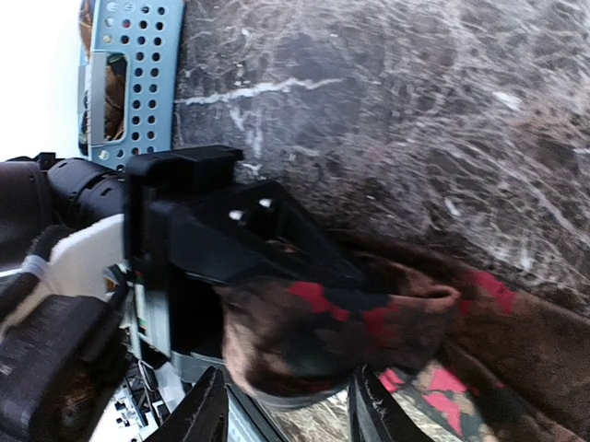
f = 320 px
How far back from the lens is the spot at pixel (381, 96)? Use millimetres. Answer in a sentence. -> The camera is 111mm from the spot at pixel (381, 96).
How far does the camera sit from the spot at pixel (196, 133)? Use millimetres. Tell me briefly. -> Roughly 243mm from the viewpoint.
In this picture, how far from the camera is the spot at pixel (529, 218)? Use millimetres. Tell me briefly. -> 76mm, roughly.
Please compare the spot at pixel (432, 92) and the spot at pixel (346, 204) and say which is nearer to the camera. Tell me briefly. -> The spot at pixel (432, 92), it seems.
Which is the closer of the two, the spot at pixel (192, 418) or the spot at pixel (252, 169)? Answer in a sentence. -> It's the spot at pixel (192, 418).
